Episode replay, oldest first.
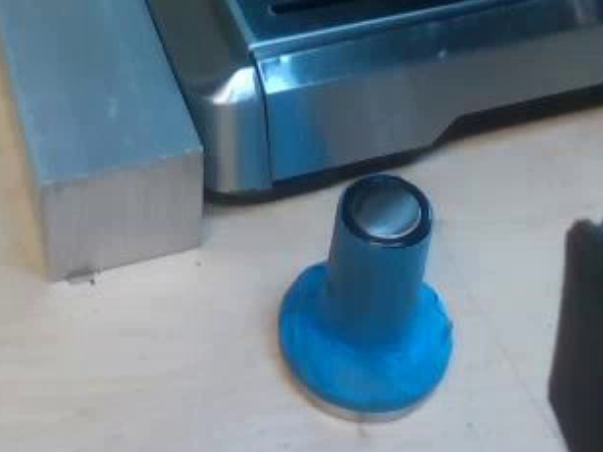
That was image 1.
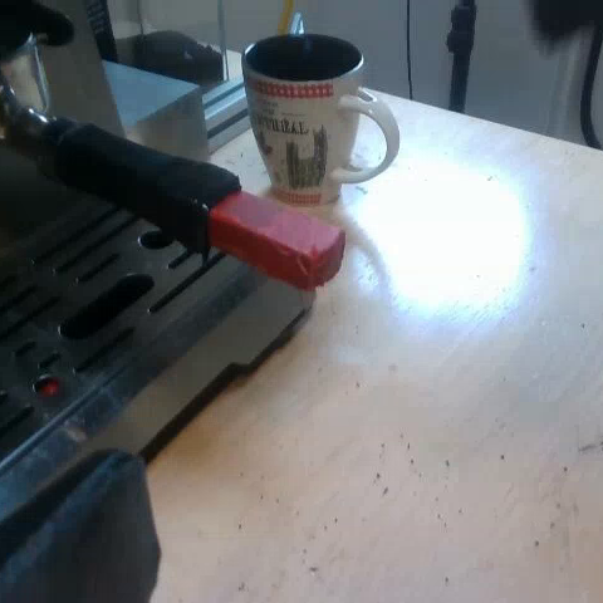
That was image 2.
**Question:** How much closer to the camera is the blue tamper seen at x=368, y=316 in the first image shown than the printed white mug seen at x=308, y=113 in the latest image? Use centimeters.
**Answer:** 17.2 centimeters

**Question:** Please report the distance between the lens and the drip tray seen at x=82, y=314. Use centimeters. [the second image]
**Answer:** ~37.5 centimeters

